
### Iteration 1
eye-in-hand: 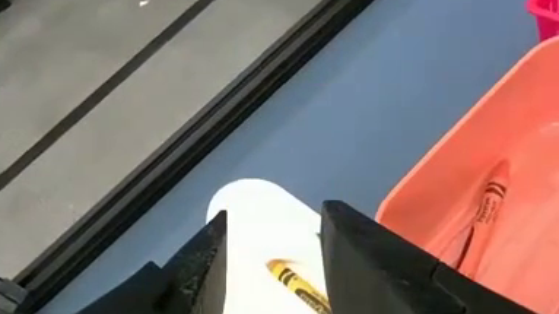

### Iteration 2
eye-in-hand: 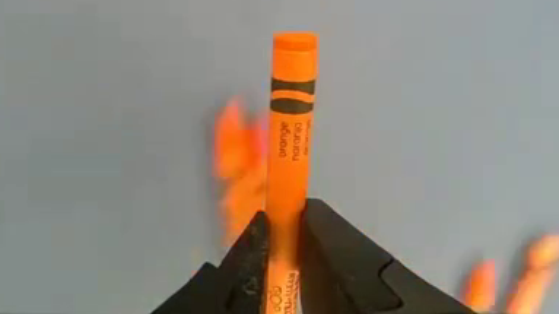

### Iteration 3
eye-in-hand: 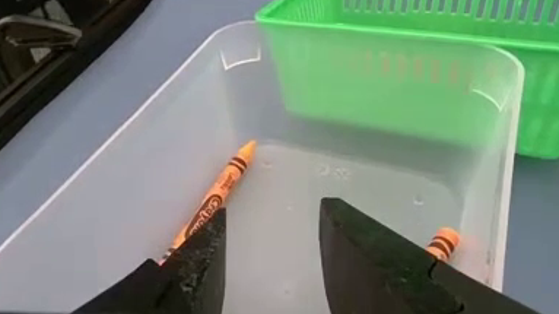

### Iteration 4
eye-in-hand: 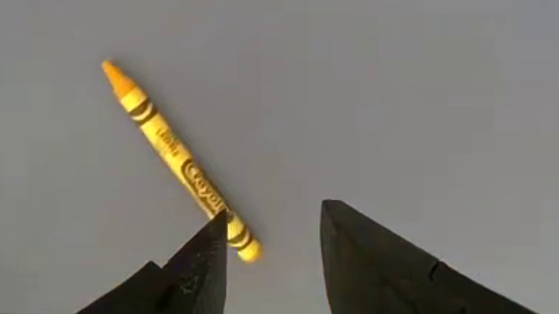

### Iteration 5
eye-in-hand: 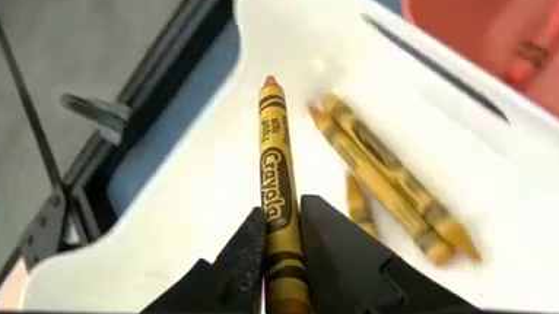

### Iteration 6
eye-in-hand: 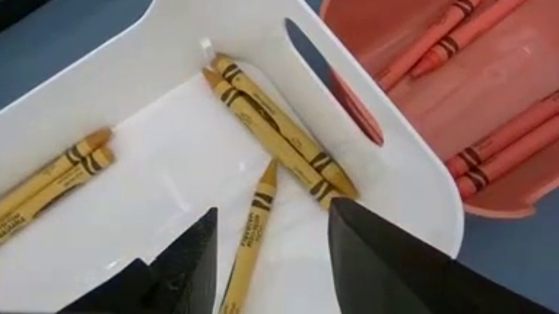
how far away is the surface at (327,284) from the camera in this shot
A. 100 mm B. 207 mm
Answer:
B.
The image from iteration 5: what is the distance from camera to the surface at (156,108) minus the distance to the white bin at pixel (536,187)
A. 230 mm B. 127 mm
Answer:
B.
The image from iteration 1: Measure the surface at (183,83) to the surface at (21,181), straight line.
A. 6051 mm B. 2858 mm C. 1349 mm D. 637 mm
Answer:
D.
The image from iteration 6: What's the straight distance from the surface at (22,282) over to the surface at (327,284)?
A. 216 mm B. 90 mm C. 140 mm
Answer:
C.
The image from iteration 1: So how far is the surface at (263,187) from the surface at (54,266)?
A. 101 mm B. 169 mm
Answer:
B.
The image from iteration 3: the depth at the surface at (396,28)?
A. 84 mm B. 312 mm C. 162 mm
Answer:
B.
